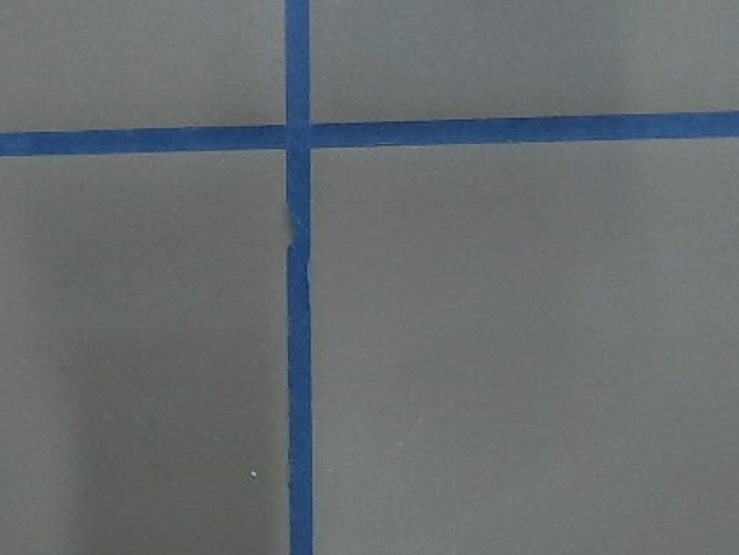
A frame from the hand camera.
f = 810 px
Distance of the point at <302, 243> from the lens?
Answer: 0.338 metres
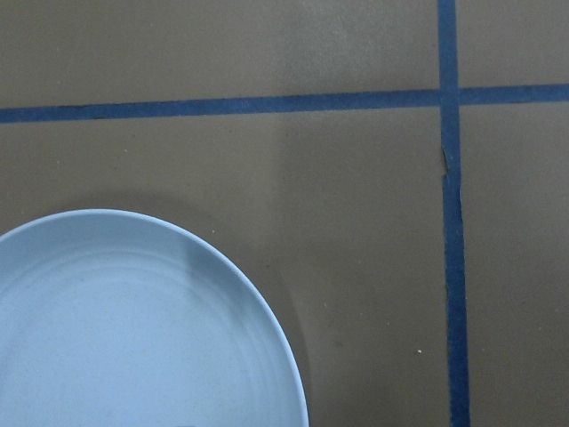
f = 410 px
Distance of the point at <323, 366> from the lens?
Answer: 0.228 metres
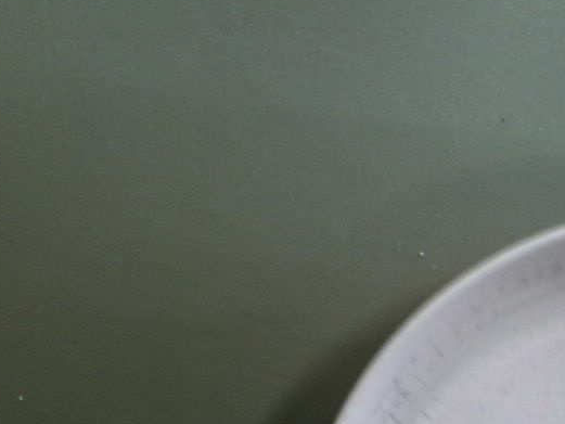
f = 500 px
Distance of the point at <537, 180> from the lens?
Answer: 0.178 metres
